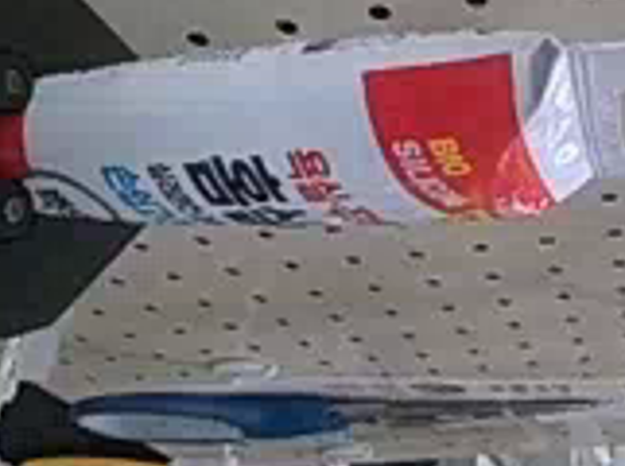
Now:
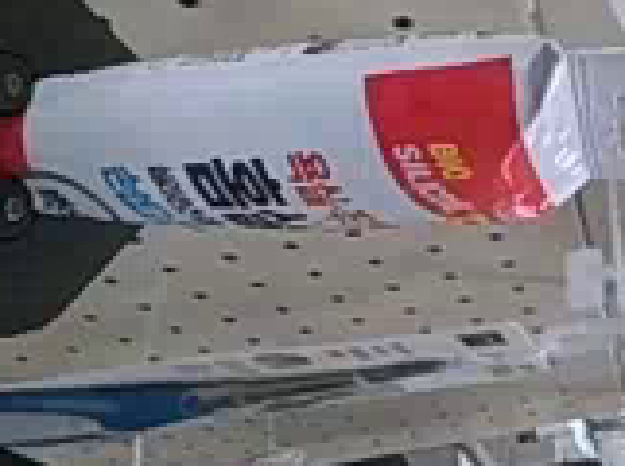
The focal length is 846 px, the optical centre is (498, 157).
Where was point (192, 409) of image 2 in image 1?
[329, 423]
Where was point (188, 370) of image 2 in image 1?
[339, 387]
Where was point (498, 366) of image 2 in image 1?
out of view
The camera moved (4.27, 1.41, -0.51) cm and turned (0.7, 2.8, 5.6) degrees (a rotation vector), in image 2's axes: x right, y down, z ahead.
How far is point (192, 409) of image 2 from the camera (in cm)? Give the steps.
Match in image 1: (329, 423)
Lens distortion: small
Without the rotation = (329, 423) rotated by (-0.7, -2.8, -5.6) degrees = (313, 455)
Parallax in x = 313 − 192 = 121 px
Pixels from centre = 313 − 498 = -185 px
Depth = (focal length × move right − pixels from centre × move ahead) / parallax = (846 × 4.27 − (-185) × (-0.51)) / 121 = (3612.42 − 94.35) / 121 = 3518.07 / 121 = 29.1 cm
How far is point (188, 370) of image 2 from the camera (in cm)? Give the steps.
Match in image 1: (339, 387)
Lens distortion: small
Without the rotation = (339, 387) rotated by (-0.7, -2.8, -5.6) degrees = (319, 417)
Parallax in x = 319 − 188 = 131 px
Pixels from centre = 319 − 498 = -179 px
Depth = (focal length × move right − pixels from centre × move ahead) / parallax = (846 × 4.27 − (-179) × (-0.51)) / 131 = (3612.42 − 91.29) / 131 = 3521.13 / 131 = 26.9 cm
